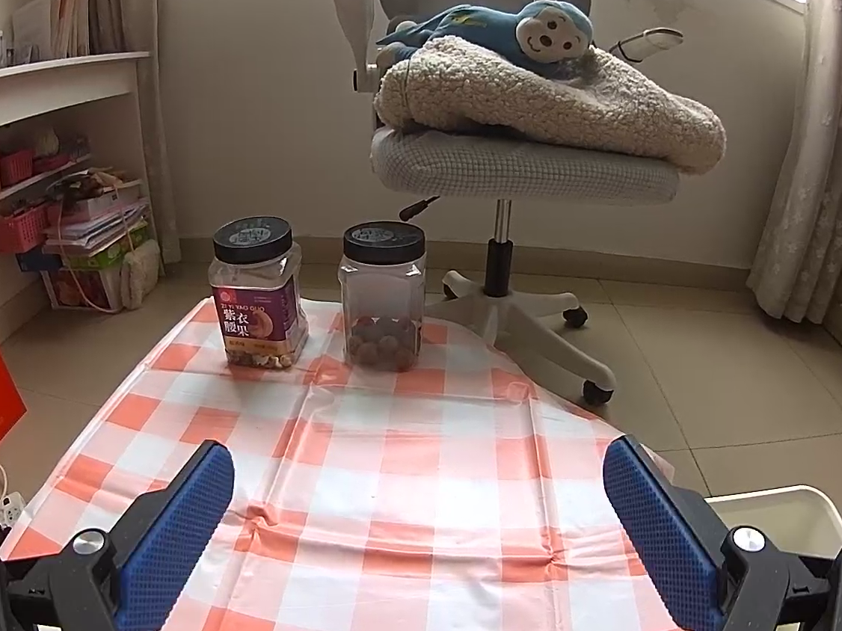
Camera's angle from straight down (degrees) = 60
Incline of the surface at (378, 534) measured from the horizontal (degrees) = 0
